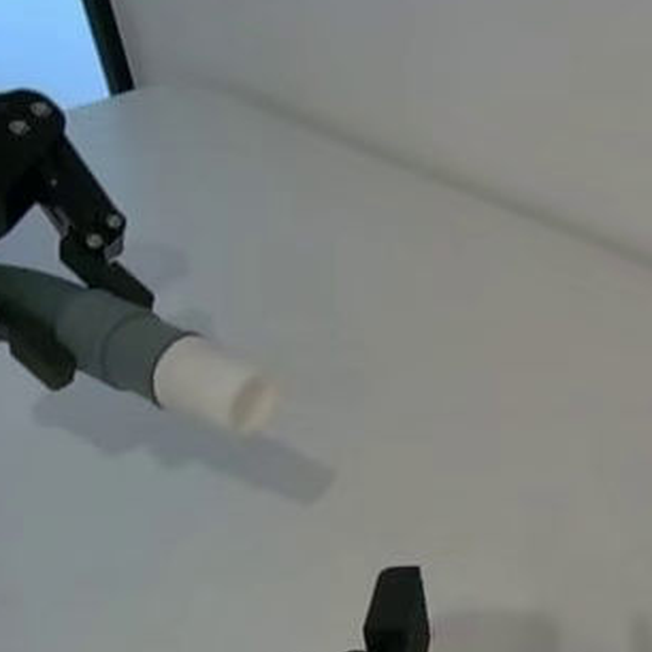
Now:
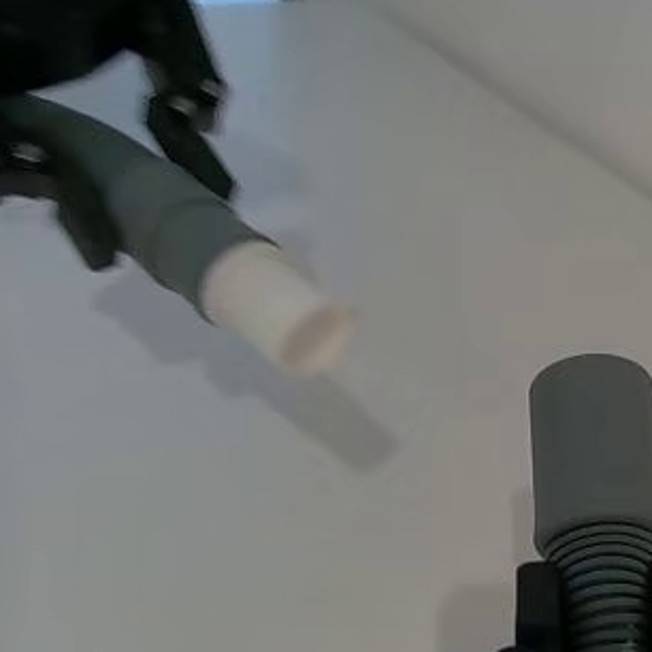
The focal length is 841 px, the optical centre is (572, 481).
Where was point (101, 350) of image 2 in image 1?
[49, 462]
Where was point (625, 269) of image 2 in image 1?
[488, 289]
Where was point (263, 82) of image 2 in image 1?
[122, 185]
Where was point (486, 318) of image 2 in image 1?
[379, 358]
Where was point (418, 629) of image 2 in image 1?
hidden
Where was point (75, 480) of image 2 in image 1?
[61, 577]
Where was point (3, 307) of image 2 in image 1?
out of view
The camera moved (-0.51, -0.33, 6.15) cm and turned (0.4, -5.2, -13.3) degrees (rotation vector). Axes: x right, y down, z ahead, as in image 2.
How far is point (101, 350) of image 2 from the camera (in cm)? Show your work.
Same point in image 1: (49, 462)
Lens distortion: too large to triangulate
Depth by eye ≈ 33.1 cm
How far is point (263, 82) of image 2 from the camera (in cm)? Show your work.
Same point in image 1: (122, 185)
Lens distortion: too large to triangulate
Depth by eye ≈ 49.7 cm
